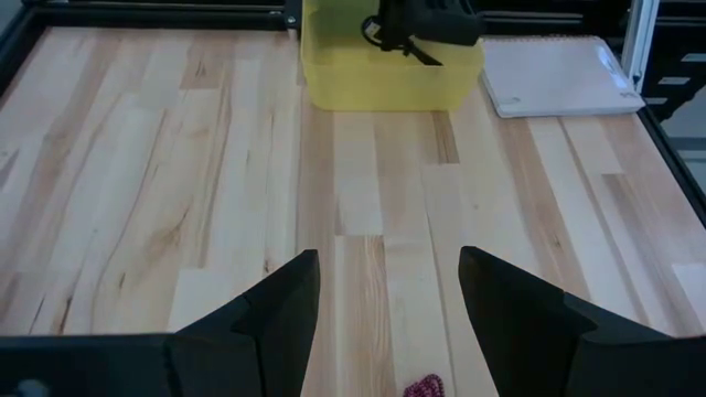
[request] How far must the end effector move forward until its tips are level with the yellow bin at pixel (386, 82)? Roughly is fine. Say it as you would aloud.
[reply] twenty-nine centimetres
